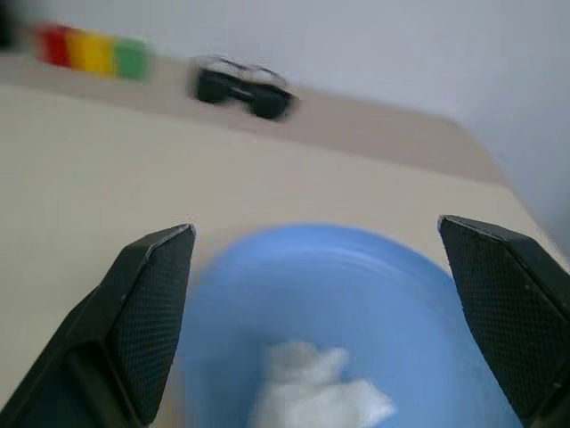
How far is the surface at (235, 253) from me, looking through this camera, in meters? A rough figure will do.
0.24 m
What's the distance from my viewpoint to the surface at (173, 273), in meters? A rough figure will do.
0.08 m
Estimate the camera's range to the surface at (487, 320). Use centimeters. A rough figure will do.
8 cm
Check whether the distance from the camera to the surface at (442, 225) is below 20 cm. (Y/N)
Y
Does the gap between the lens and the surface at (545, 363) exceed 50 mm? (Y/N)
Y
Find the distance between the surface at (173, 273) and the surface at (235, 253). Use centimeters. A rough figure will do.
16 cm
